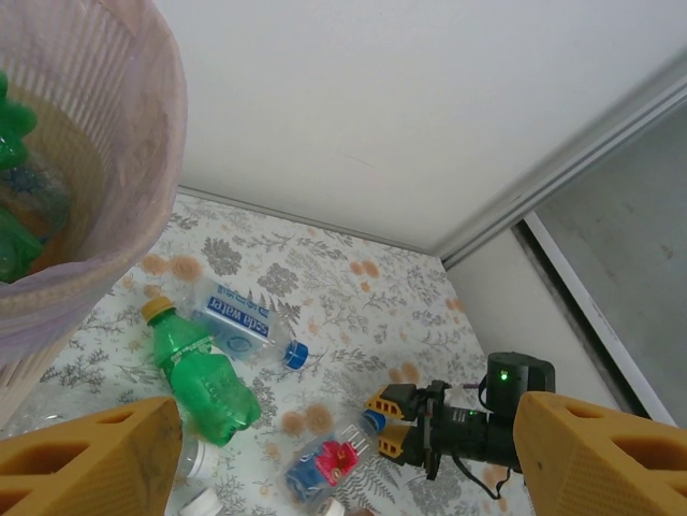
I need the actual distance from the point at column 115, row 176 to the point at column 313, row 104, not the on-screen one. Report lengths in centimetres.
They're about 42.0 centimeters apart.
whats closer to the camera the point at column 439, row 277 or the point at column 485, row 425
The closer one is the point at column 485, row 425.
Could you estimate how much farther the point at column 115, row 176 is from the camera than the point at column 614, row 481? Report lengths in centimetres.
The point at column 115, row 176 sits 17.5 centimeters further back.
The point at column 313, row 104 or the point at column 465, row 301, farther from camera?
I think the point at column 465, row 301.
Let me know the depth of the point at column 303, row 131. Report lengths in centimetres.
64.2 centimeters.
Estimate the real-world distance between the point at column 614, row 481 and the point at column 439, row 277. Report lengths in centimetres.
Looks like 90.0 centimeters.
